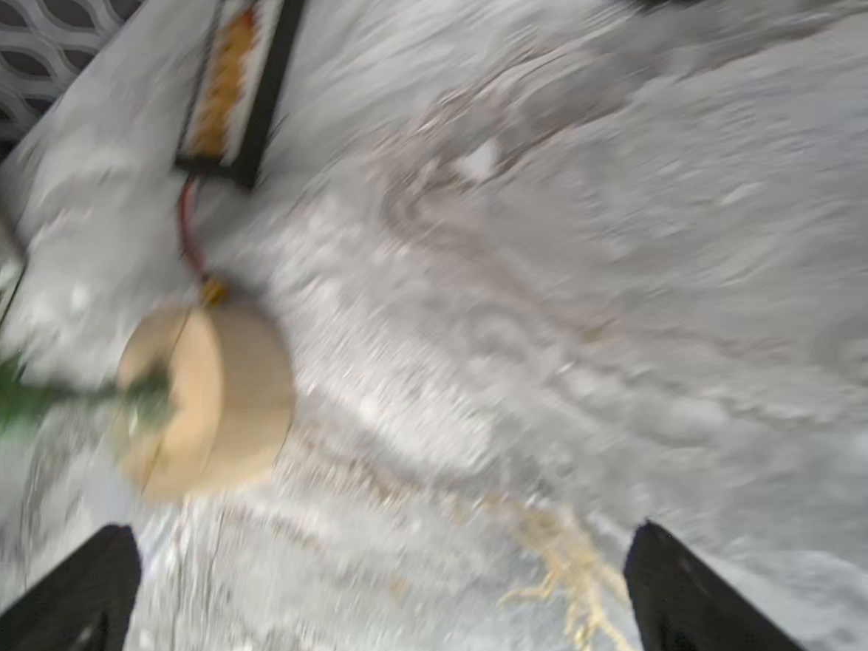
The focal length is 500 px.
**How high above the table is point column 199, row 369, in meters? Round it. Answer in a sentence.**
It's 0.05 metres up.

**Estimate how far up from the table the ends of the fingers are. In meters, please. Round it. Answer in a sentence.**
I'd estimate 0.12 metres.

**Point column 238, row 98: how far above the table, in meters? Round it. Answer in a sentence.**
Its height is 0.02 metres.

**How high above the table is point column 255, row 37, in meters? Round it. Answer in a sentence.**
Its height is 0.02 metres.

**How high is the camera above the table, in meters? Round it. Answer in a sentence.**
The camera is at 0.21 metres.

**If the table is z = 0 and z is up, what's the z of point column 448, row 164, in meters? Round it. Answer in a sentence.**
It's 0.00 metres up.

